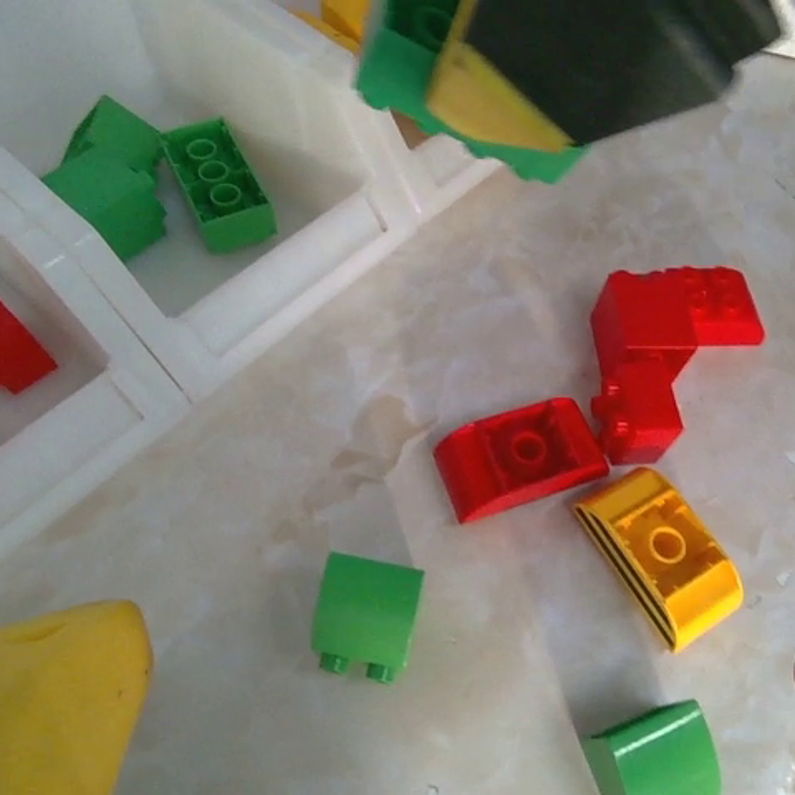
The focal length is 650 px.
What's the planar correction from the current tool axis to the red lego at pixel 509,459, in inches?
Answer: 0.5 in right; 2.1 in down
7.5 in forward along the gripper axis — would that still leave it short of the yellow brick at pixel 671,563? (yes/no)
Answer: no
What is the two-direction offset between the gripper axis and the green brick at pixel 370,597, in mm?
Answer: 32 mm left; 73 mm down
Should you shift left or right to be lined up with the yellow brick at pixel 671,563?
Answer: right
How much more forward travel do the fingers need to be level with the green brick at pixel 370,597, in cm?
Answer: 8.9 cm
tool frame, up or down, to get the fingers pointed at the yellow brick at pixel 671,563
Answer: down
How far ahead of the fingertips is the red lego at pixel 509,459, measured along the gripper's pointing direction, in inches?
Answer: 5.6 in
